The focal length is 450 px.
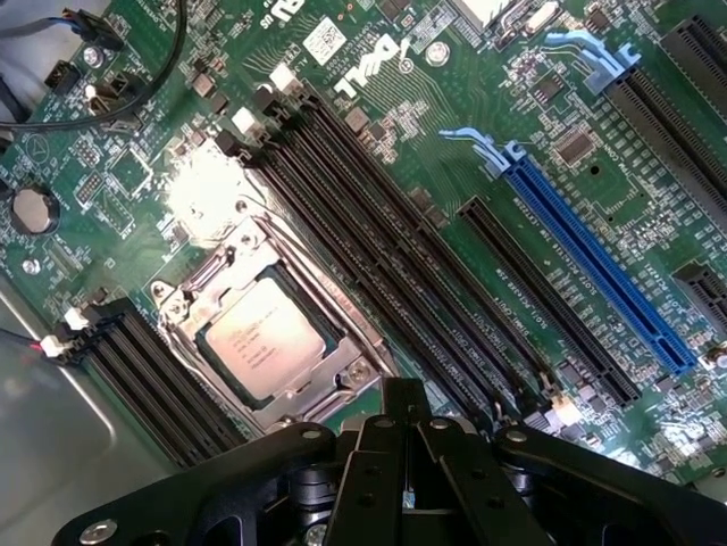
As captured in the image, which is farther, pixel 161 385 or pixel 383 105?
pixel 161 385

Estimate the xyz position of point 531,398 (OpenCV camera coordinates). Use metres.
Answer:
(0.060, 0.043, 0.160)

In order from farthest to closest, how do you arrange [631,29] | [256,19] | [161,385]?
[161,385]
[256,19]
[631,29]

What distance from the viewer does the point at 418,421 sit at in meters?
0.122

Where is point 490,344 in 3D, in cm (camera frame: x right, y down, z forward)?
(4.7, 2.4, 16.6)

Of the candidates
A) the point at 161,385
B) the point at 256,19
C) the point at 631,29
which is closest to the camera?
the point at 631,29

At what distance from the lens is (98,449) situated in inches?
7.88

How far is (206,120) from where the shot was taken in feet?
0.585

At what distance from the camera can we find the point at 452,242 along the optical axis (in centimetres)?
16.6

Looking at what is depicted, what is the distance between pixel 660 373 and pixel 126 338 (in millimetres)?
218

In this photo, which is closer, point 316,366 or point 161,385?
point 316,366

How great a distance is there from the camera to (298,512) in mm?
102

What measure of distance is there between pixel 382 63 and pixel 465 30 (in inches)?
1.18

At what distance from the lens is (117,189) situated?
194 millimetres

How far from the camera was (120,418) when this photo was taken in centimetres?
21.4

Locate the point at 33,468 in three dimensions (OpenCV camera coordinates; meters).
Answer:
(-0.131, 0.076, 0.176)

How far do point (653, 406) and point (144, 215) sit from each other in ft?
0.707

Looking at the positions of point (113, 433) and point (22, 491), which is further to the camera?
point (113, 433)

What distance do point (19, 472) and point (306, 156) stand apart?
0.165 m

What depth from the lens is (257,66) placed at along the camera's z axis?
0.170 m

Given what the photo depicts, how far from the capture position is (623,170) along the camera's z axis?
149mm

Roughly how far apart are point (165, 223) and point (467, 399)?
0.474 ft

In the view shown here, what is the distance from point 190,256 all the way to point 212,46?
84mm
